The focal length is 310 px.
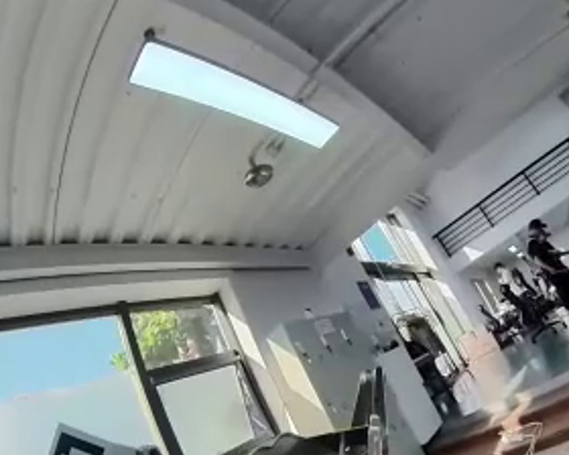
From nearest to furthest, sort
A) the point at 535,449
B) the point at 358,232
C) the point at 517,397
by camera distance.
the point at 535,449 → the point at 517,397 → the point at 358,232

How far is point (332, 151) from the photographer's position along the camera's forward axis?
8.315 feet

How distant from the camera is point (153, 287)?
8.252ft

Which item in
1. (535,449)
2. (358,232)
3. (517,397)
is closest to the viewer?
(535,449)

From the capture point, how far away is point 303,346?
7.499 feet

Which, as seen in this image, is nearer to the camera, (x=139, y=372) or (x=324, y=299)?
(x=139, y=372)

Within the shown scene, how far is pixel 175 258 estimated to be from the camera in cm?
258.6

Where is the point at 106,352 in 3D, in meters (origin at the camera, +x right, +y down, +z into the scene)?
(-1.415, 0.851, 2.199)

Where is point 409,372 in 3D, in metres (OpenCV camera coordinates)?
(1.212, 1.433, 2.618)

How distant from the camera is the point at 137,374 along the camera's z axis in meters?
2.11

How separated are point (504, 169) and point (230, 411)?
265.65 inches

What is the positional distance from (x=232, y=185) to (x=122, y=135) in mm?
882

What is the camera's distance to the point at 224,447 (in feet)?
6.80

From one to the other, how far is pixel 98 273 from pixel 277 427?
1887mm

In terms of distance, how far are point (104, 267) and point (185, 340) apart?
35.71 inches

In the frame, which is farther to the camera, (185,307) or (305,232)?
(305,232)

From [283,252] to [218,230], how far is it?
2.826 feet

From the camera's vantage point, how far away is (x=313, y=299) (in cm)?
329.5

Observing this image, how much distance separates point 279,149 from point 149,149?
863 millimetres

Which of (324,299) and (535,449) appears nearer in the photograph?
(535,449)

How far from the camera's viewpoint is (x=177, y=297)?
9.208 ft

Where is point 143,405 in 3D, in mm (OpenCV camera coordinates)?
(-1123, 1211, 2025)

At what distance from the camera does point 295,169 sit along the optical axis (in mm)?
2560
